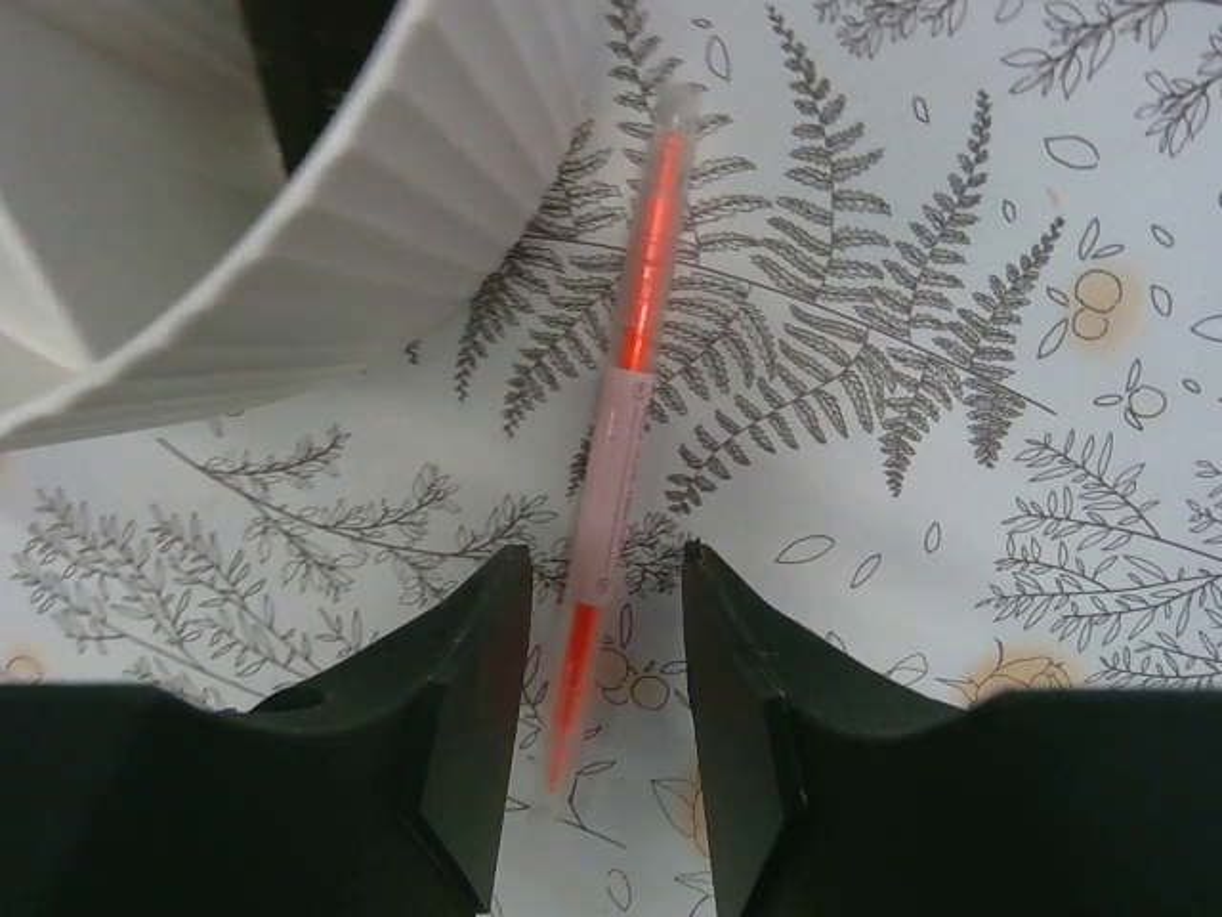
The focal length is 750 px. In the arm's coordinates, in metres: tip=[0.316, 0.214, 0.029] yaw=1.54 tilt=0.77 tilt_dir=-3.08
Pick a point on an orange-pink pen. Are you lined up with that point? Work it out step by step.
Orange-pink pen: pixel (621, 421)
Where the gripper would land, going straight down: (605, 561)
Error right in the picture ≈ 0.003 m
Error up in the picture ≈ 0.028 m
Picture right, in the arm's axes = (cos(yaw), sin(yaw)) = (cos(1.54), sin(1.54)) = (0.031, 1.000)
Picture up, in the arm's axes = (-sin(yaw), cos(yaw)) = (-1.000, 0.031)
Move = error right · picture right + error up · picture up = 0.003 · (0.031, 1.000) + 0.028 · (-1.000, 0.031) = (-0.028, 0.004) m
Target = tip + move = (0.316, 0.214) + (-0.028, 0.004) = (0.288, 0.218) m
Distance to move = √((-0.028)² + 0.004²) = 0.028 m
Lined up (within 0.02 m)? 0.028 ≥ 0.02, so no
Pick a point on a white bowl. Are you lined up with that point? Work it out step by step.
White bowl: pixel (287, 211)
Where the gripper would land, going straight down: (605, 561)
Error right in the picture ≈ -0.017 m
Error up in the picture ≈ 0.049 m
Picture right, in the arm's axes = (cos(yaw), sin(yaw)) = (cos(1.54), sin(1.54)) = (0.031, 1.000)
Picture up, in the arm's axes = (-sin(yaw), cos(yaw)) = (-1.000, 0.031)
Move = error right · picture right + error up · picture up = -0.017 · (0.031, 1.000) + 0.049 · (-1.000, 0.031) = (-0.050, -0.015) m
Target = tip + move = (0.316, 0.214) + (-0.050, -0.015) = (0.266, 0.199) m
Distance to move = √((-0.050)² + (-0.015)²) = 0.052 m
Lined up (within 0.02 m)? 0.052 ≥ 0.02, so no
